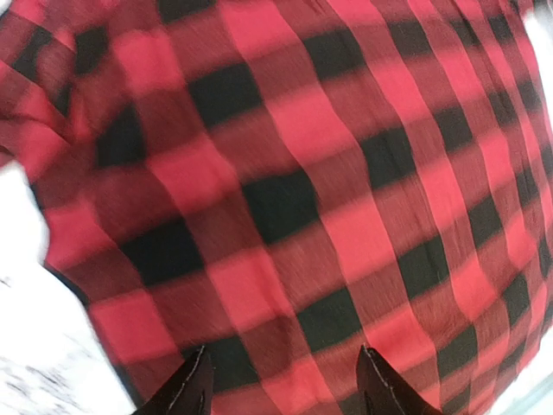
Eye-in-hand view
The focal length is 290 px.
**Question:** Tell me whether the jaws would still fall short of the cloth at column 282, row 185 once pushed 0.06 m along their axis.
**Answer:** yes

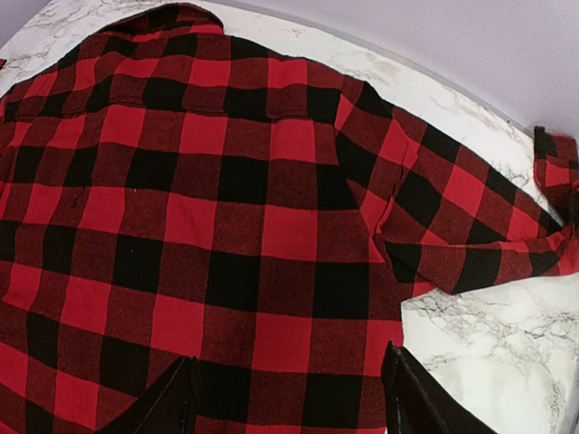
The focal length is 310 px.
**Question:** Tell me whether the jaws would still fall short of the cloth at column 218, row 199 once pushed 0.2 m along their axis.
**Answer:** no

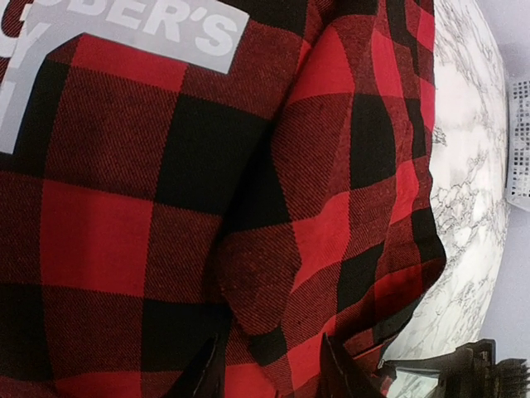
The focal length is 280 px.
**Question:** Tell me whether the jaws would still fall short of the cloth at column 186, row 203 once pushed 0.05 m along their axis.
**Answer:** no

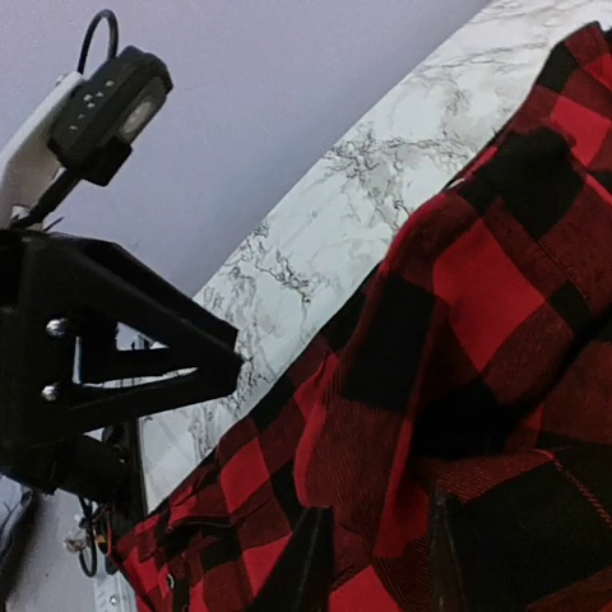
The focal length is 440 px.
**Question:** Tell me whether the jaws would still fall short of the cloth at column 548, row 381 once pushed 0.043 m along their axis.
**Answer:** yes

